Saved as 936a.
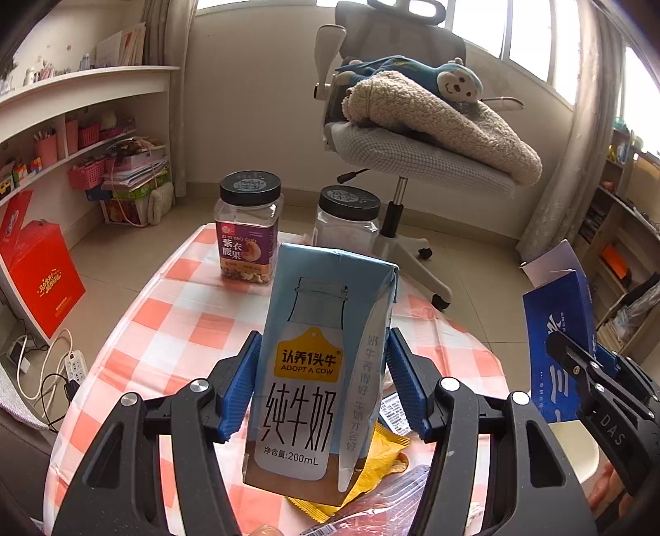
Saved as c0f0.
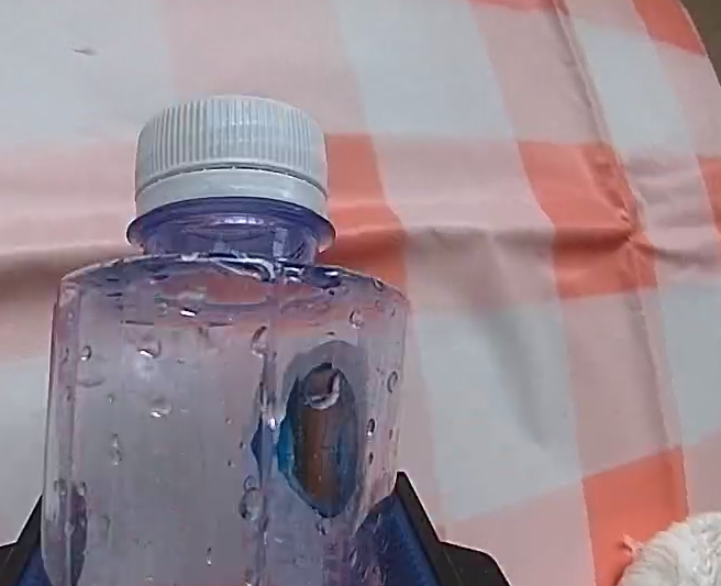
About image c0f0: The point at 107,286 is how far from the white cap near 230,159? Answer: 2.9 centimeters
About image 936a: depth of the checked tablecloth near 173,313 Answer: 34.3 centimeters
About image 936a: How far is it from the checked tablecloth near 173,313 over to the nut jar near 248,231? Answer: 17.6 centimeters
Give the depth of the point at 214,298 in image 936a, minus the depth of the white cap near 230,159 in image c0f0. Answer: 27.5 centimeters
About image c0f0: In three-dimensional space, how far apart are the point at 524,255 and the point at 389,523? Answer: 12.5 centimeters
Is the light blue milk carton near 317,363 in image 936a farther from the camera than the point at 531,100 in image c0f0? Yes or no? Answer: no
